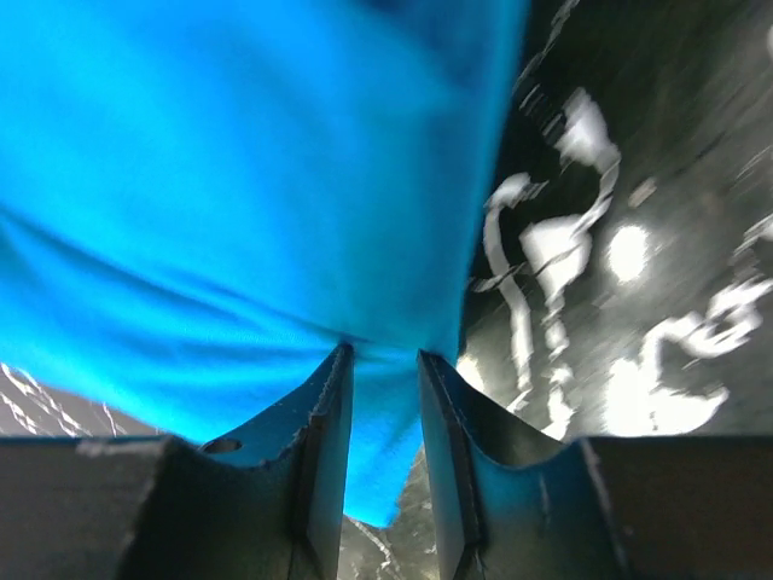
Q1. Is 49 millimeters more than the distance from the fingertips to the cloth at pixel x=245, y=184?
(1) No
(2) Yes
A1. (1)

